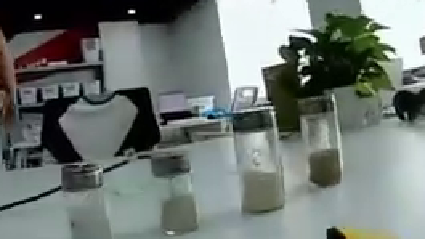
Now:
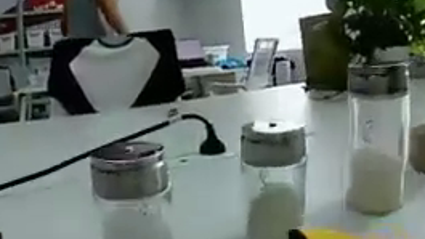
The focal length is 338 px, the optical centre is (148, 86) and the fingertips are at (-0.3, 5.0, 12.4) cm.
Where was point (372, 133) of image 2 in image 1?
[261, 158]
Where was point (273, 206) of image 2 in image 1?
[178, 206]
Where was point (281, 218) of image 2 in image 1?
[184, 214]
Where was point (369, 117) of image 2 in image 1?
[257, 147]
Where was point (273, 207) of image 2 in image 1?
[179, 207]
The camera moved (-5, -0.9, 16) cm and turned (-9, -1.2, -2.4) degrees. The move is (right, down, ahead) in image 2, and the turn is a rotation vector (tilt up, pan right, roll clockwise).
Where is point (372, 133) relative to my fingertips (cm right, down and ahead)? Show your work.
Match in image 1: (261, 158)
Lens distortion: too large to triangulate
Depth by eye ≈ 21.5 cm
Right of the camera ≈ 17.1 cm
Down from the camera ≈ 3.6 cm
From the fingertips = (right, down, depth) - fingertips = (17.1, 3.6, 21.5) - (-0.3, 5.0, 12.4) = (17.4, -1.4, 9.1) cm
Would closing now pinch that exact spot? no
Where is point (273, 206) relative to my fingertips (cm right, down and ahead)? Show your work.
Match in image 1: (178, 206)
Lens distortion: too large to triangulate
Depth by eye ≈ 19.7 cm
Right of the camera ≈ 8.0 cm
Down from the camera ≈ 7.7 cm
From the fingertips = (right, down, depth) - fingertips = (8.0, 7.7, 19.7) - (-0.3, 5.0, 12.4) = (8.3, 2.7, 7.3) cm
Would closing now pinch that exact spot? no
